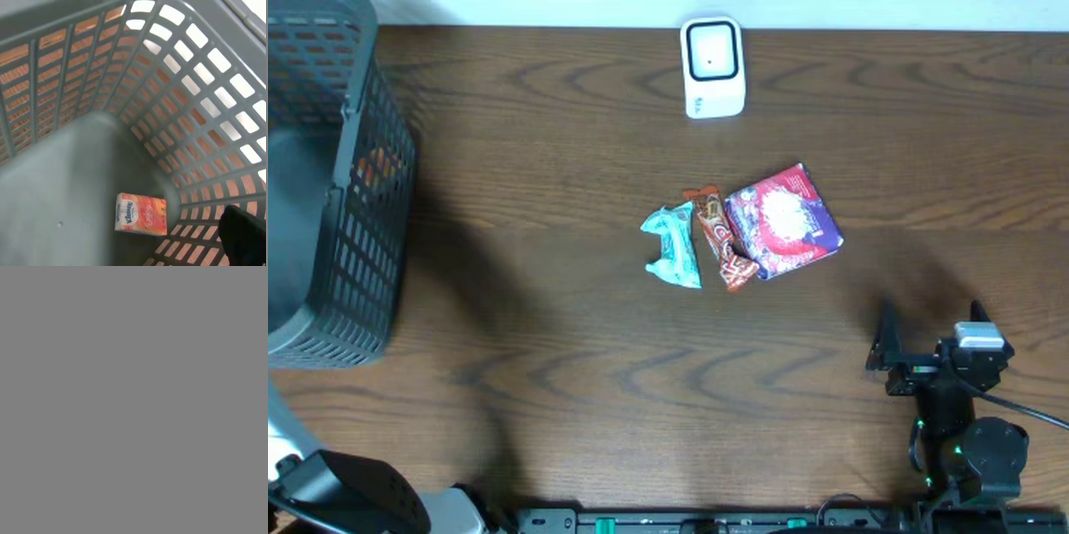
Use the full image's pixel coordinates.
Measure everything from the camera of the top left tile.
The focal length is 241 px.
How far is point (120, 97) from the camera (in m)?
0.369
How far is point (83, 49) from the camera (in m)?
0.237
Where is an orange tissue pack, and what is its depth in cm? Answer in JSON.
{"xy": [140, 215], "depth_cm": 34.1}
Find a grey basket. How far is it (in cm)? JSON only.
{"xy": [51, 89], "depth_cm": 25.9}
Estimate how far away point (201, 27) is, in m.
0.237
